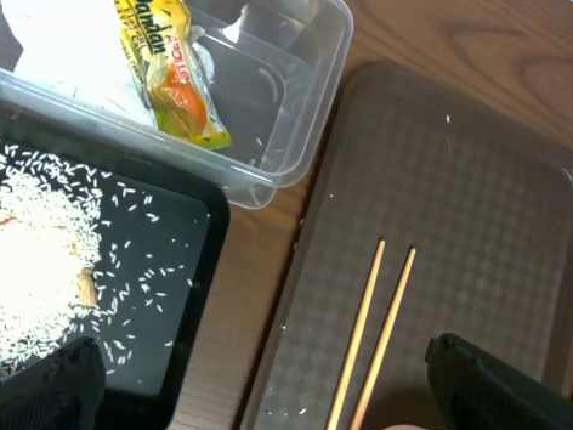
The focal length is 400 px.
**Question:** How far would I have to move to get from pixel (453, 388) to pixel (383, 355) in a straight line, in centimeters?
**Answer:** 28.2

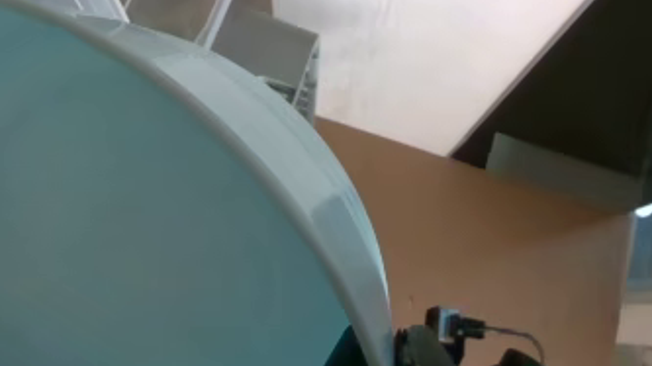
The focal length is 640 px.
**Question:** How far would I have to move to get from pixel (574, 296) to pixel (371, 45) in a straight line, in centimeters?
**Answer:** 71.3

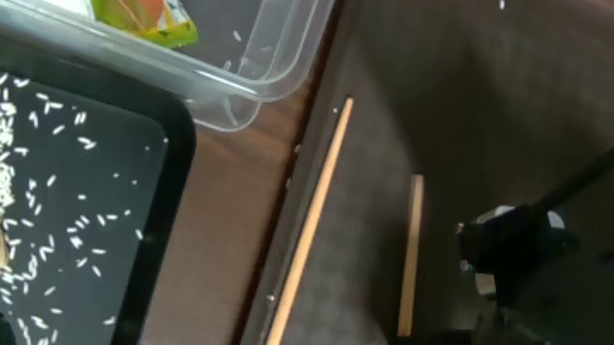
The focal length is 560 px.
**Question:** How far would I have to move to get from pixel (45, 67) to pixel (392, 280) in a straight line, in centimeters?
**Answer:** 24.2

